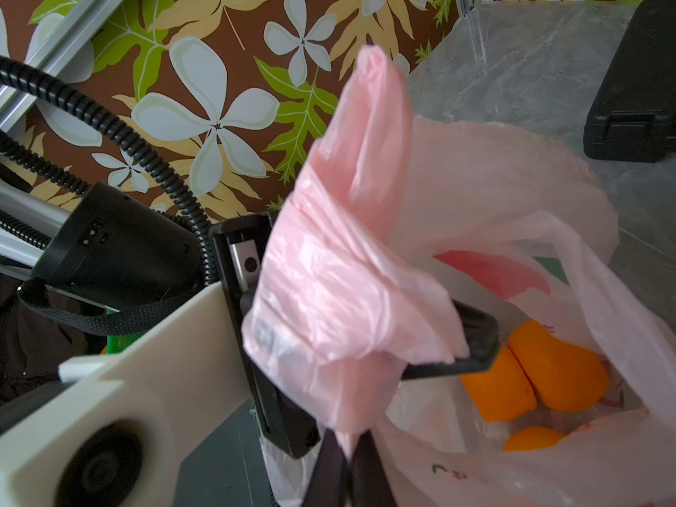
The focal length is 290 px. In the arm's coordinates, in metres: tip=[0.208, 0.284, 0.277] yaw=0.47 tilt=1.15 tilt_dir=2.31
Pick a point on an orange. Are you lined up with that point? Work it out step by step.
Orange: at (500, 390)
Going straight down, the gripper lands at: (484, 460)
Offset right in the picture ~ 0.034 m
Offset up in the picture ~ 0.045 m
Picture right, in the arm's axes = (cos(yaw), sin(yaw)) = (cos(0.47), sin(0.47)) = (0.892, 0.453)
Picture up, in the arm's axes = (-sin(yaw), cos(yaw)) = (-0.453, 0.892)
Move = offset right * picture right + offset up * picture up = 0.034 * (0.892, 0.453) + 0.045 * (-0.453, 0.892) = (0.010, 0.056) m
Target = tip + move = (0.208, 0.284) + (0.010, 0.056) = (0.218, 0.340) m
Length of the move = sqrt(0.010**2 + 0.056**2) = 0.057 m
Lined up (within 0.02 m)? 0.057 >= 0.02, so no
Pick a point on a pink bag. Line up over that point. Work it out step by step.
Pink bag: at (319, 326)
Going straight down, the gripper lands at: (484, 460)
Offset right in the picture ~ 0.014 m (as if seen from straight overhead; perspective puts the point's pixel left of the landing spot)
Offset up in the picture ~ 0.015 m
Picture right, in the arm's axes = (cos(yaw), sin(yaw)) = (cos(0.47), sin(0.47)) = (0.892, 0.453)
Picture up, in the arm's axes = (-sin(yaw), cos(yaw)) = (-0.453, 0.892)
Move = offset right * picture right + offset up * picture up = 0.014 * (0.892, 0.453) + 0.015 * (-0.453, 0.892) = (0.006, 0.020) m
Target = tip + move = (0.208, 0.284) + (0.006, 0.020) = (0.214, 0.304) m
Length of the move = sqrt(0.006**2 + 0.020**2) = 0.021 m
Already lined up (within 0.02 m)? 0.021 >= 0.02, so no
